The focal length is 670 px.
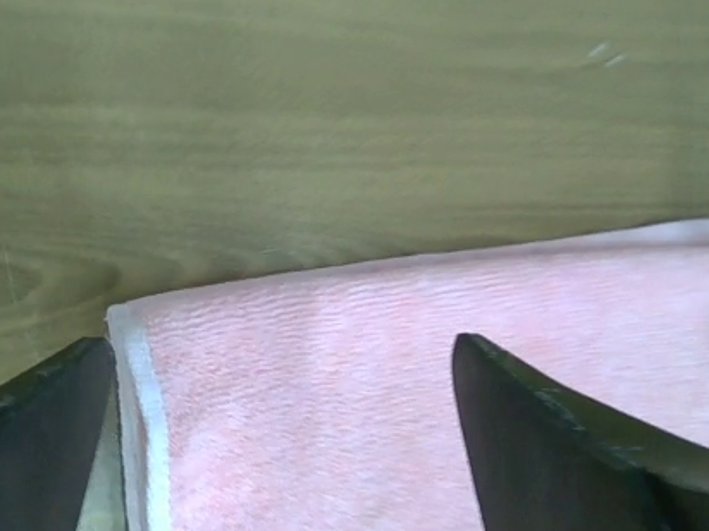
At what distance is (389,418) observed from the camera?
9.91 inches

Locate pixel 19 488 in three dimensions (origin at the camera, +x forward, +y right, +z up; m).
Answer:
(0.095, -0.050, -0.034)

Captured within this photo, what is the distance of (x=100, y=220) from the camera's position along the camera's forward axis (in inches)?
8.55

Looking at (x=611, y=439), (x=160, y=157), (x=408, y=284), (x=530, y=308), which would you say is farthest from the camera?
(x=530, y=308)

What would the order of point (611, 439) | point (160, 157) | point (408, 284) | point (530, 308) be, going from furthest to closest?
1. point (530, 308)
2. point (408, 284)
3. point (160, 157)
4. point (611, 439)

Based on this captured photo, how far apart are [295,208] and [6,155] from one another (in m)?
0.10

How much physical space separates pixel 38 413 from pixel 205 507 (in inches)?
5.22

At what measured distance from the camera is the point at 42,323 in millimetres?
209

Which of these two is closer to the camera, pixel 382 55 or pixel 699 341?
pixel 382 55

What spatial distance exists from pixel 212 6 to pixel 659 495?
21.8cm

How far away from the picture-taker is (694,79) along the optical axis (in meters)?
0.35

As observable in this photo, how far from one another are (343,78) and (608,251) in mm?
137

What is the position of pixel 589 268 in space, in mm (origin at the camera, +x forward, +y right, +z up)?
(290, 97, -1)

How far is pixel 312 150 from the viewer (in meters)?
0.25

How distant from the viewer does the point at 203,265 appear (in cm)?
23.4

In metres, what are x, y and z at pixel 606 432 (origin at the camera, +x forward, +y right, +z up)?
(0.093, 0.034, -0.022)

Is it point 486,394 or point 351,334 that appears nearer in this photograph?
point 486,394

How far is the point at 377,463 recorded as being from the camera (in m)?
0.25

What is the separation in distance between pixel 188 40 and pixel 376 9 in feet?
0.26

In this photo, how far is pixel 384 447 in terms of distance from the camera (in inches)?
9.89

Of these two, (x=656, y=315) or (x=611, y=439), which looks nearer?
(x=611, y=439)

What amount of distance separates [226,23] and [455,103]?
100 millimetres

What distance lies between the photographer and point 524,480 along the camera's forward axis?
110 millimetres
